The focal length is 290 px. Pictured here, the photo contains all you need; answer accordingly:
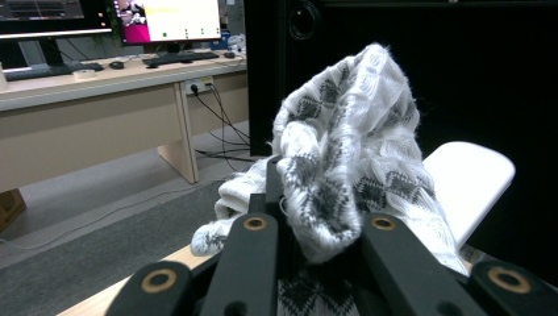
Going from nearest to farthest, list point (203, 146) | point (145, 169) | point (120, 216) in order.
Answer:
1. point (120, 216)
2. point (145, 169)
3. point (203, 146)

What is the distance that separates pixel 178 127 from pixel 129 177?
61.6cm

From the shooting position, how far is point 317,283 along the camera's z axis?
0.271ft

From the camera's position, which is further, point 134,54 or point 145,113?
point 134,54

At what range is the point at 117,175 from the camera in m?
1.981

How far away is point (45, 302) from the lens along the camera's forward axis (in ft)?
3.748

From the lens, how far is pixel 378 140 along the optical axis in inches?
3.82

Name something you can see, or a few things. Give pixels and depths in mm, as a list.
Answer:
- white-and-grey patterned knit cloth (342,163): 79 mm

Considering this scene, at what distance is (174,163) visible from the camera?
202.2 cm

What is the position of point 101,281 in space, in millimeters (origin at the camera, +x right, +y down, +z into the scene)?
(-767, 532, 1228)

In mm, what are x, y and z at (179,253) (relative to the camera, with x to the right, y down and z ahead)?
(-185, 177, 530)

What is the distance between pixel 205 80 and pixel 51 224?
45.45 inches

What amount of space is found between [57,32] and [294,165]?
1.928m

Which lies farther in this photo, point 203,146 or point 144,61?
point 203,146

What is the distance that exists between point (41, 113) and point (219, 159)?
3.696 ft

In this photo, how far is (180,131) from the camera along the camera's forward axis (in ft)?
5.568

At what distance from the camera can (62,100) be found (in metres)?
1.228

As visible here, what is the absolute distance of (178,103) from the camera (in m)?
1.604
